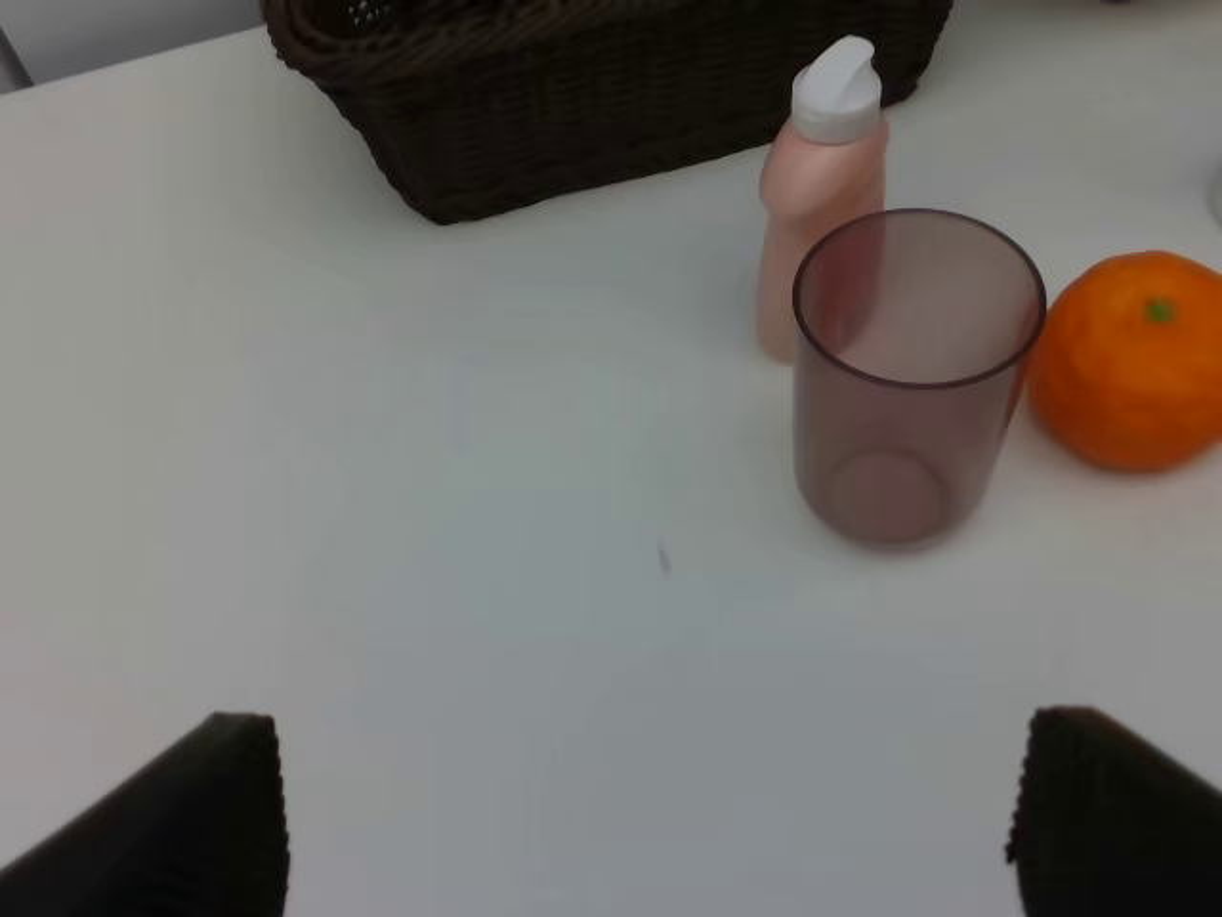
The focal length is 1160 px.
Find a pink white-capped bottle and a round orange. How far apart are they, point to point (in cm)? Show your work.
Pink white-capped bottle: at (820, 182), depth ≈ 38.7 cm
Round orange: at (1129, 358), depth ≈ 38.3 cm
Gap across the image ≈ 11.6 cm
Depth gap = 38.7 - 38.3 = 0.4 cm
Distance = √(gap across the image² + depth gap²) = √(11.6² + 0.4²) = 11.6 cm
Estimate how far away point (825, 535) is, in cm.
40.5
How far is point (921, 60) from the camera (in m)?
0.515
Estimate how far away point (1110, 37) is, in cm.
55.1
